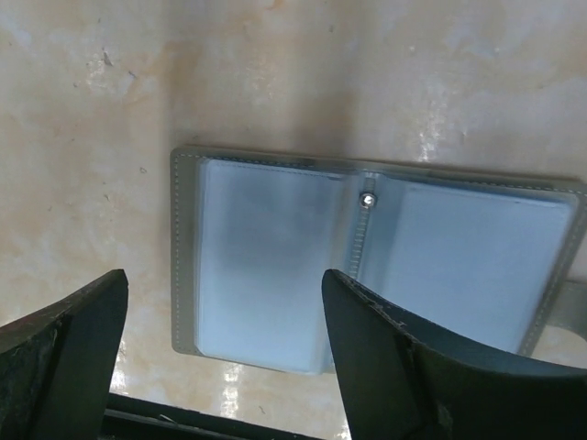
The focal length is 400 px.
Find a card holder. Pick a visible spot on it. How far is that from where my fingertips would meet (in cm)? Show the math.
Where the fingertips would meet: at (224, 277), depth: about 14.9 cm
Card holder: at (454, 240), depth: about 14.5 cm
Ahead = object depth - fingertip depth = 14.5 - 14.9 = -0.4 cm
Right of the fingertips: about 8.4 cm
Down from the fingertips: about -1.4 cm
Total distance = sqrt(ahead^2 + right^2 + down^2) = sqrt((-0.4)^2 + 8.4^2 + (-1.4)^2) = 8.5 cm
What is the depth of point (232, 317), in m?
0.179
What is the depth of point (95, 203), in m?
0.182
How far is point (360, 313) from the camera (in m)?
0.107
